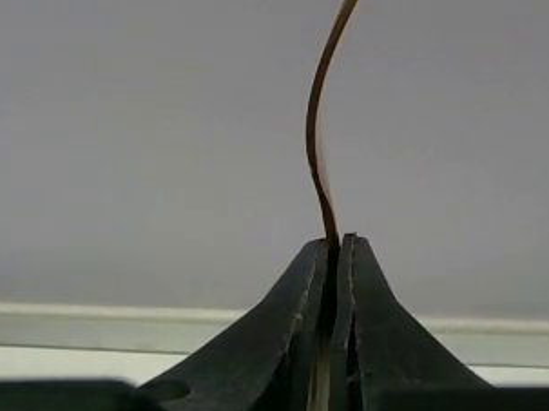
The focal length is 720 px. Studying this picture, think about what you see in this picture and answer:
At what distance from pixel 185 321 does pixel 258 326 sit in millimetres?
377

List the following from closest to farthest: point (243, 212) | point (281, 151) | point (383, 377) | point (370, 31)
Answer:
1. point (383, 377)
2. point (370, 31)
3. point (281, 151)
4. point (243, 212)

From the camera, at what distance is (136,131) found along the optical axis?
373 mm

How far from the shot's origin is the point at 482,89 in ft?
1.028

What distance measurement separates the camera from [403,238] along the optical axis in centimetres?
39.5

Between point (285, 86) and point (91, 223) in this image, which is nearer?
point (285, 86)

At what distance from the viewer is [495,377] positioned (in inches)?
15.52

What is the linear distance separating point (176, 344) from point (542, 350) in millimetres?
220

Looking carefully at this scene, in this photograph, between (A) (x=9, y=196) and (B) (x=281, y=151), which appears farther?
(A) (x=9, y=196)

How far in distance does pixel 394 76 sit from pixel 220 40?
0.079m

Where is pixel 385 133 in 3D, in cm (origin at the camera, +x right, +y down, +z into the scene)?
(5.4, -3.5, 34.4)

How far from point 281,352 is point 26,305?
17.63 inches

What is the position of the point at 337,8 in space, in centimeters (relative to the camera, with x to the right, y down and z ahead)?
(2.7, -8.3, 29.6)

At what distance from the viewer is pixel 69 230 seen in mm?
443

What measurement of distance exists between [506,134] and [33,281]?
1.044ft

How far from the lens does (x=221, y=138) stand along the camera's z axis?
36.6 cm

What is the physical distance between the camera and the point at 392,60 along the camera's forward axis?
311mm

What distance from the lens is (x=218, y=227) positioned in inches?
16.41

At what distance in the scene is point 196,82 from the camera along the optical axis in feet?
1.120

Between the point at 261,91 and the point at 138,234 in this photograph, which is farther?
the point at 138,234

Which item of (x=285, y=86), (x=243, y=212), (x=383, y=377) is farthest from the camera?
(x=243, y=212)

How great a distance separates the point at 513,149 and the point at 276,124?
0.381 ft

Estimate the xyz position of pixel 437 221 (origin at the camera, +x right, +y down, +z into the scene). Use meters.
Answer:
(0.088, 0.009, 0.382)
